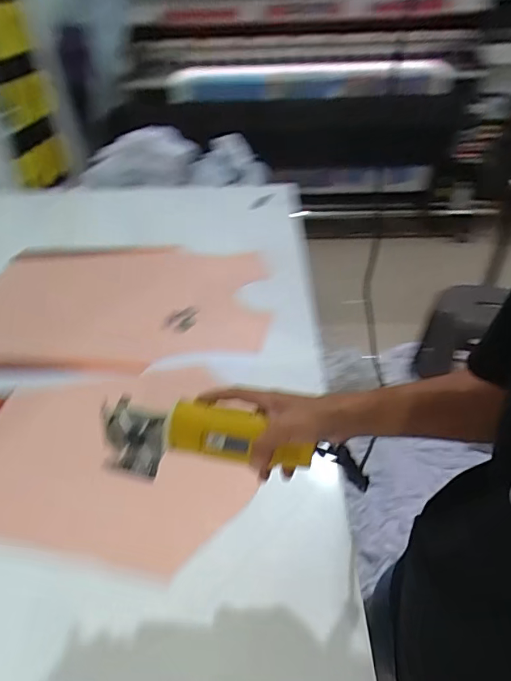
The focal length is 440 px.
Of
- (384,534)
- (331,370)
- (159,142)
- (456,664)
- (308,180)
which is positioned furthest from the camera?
(308,180)

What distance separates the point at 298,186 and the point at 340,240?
0.424 m

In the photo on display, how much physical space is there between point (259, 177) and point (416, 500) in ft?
4.841

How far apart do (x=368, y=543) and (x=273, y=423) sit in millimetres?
1160

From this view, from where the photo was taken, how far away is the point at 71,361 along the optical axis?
94.8 centimetres

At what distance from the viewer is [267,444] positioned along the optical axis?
492 mm

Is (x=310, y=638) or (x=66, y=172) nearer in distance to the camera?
(x=310, y=638)

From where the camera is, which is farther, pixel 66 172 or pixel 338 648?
pixel 66 172

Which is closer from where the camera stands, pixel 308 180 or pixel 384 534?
pixel 384 534

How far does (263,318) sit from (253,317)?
26 mm

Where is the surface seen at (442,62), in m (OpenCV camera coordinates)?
(0.972, -1.452, 2.312)

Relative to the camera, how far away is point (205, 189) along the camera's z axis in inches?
65.45

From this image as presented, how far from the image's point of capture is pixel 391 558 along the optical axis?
4.605 ft

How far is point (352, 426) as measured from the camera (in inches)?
18.95

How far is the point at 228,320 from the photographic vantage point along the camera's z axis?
104.4 centimetres

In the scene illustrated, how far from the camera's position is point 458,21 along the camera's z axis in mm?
2131

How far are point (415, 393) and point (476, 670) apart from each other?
280 millimetres

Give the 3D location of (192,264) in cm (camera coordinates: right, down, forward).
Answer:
(-21.3, -25.7, 150.4)

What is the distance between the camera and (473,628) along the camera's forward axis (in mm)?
450

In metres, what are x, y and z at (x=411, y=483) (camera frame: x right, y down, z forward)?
(0.572, 0.524, 1.623)

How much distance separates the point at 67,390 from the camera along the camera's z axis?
0.911 m

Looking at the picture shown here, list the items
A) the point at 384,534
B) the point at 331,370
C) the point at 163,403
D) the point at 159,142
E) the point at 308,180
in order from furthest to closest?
the point at 308,180
the point at 331,370
the point at 159,142
the point at 384,534
the point at 163,403

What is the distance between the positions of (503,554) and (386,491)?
123.7cm
